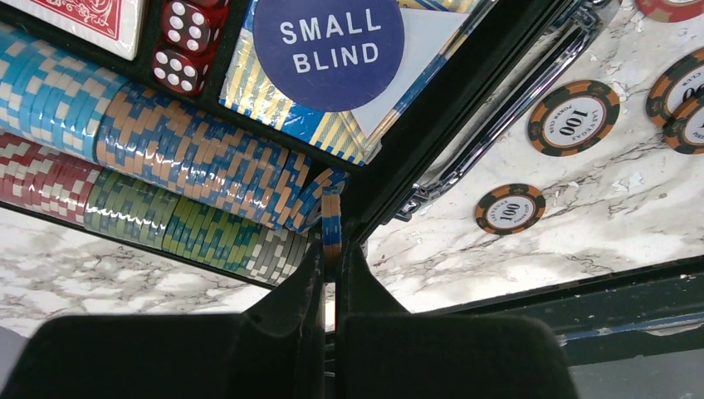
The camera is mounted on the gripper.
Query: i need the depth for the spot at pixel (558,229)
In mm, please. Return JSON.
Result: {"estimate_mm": 225}
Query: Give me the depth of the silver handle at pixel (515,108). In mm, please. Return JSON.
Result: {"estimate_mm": 160}
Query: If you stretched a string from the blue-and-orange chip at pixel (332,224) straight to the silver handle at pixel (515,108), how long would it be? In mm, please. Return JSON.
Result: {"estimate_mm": 98}
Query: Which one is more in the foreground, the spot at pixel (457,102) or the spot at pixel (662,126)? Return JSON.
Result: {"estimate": "spot at pixel (457,102)"}
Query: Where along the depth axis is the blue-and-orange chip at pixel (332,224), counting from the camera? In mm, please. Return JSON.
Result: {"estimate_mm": 131}
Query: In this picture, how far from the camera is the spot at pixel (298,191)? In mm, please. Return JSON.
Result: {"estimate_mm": 154}
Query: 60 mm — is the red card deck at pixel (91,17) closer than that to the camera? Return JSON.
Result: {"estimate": false}
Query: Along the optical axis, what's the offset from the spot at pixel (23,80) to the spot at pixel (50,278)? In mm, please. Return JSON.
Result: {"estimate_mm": 157}
